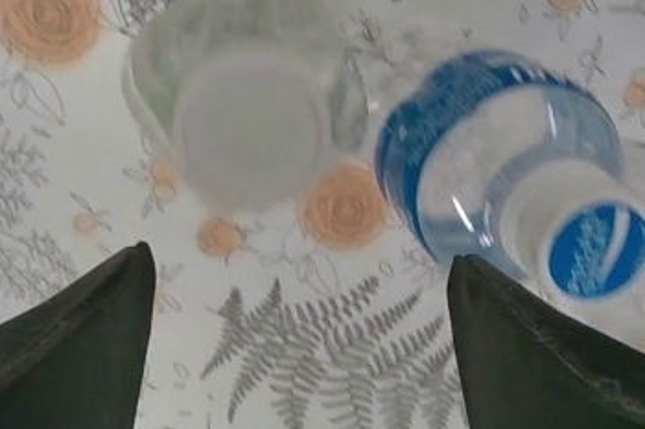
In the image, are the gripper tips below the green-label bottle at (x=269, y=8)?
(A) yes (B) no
A
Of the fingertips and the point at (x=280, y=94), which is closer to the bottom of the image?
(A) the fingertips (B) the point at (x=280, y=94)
A
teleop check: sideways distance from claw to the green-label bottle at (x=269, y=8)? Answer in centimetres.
left by 1.5 cm
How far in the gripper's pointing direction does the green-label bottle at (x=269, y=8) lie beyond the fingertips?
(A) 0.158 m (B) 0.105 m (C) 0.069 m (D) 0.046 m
A
